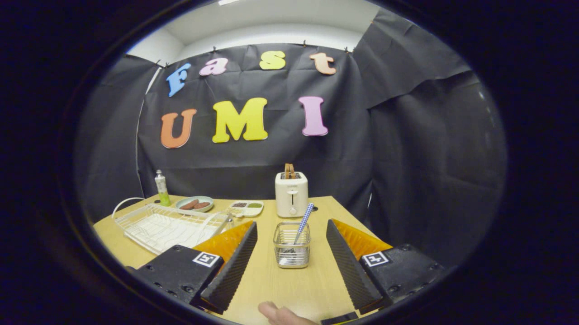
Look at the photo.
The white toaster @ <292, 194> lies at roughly 49 cm from the camera.
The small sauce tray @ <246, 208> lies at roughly 59 cm from the camera.
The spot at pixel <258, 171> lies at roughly 82 cm from the camera.
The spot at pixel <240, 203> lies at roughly 65 cm from the camera.
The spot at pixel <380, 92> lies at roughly 66 cm from the camera.
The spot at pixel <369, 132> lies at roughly 87 cm from the camera.
